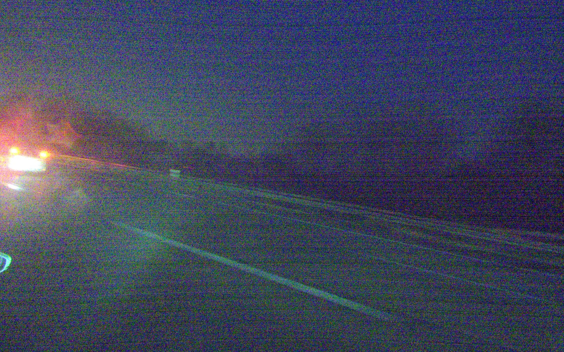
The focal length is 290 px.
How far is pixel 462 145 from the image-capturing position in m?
24.7

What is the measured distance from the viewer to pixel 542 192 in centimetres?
1858

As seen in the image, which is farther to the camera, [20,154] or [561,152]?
[561,152]

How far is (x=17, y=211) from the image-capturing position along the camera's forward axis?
652cm

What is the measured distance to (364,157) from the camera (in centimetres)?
2042

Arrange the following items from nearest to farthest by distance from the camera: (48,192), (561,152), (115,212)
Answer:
(115,212), (48,192), (561,152)

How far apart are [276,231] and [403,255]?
147 inches

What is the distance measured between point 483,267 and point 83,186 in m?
15.6

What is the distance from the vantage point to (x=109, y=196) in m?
10.8

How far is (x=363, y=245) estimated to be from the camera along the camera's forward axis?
8890 mm

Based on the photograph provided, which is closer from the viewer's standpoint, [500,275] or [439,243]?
[500,275]

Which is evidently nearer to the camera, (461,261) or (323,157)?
(461,261)

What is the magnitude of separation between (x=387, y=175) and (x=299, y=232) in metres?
12.8

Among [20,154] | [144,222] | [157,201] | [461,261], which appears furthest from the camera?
[20,154]

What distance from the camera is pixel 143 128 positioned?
1925 inches

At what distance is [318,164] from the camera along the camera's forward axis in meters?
23.4

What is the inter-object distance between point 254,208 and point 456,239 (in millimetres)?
9700

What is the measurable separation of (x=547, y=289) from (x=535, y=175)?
1506cm

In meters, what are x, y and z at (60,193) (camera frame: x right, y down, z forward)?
(-7.61, 0.31, 9.91)

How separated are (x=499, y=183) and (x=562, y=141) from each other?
167 inches

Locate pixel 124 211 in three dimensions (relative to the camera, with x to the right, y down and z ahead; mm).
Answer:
(-4685, 772, 8553)

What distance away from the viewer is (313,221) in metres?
12.9

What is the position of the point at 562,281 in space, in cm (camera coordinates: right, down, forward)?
(759, 257, 789)
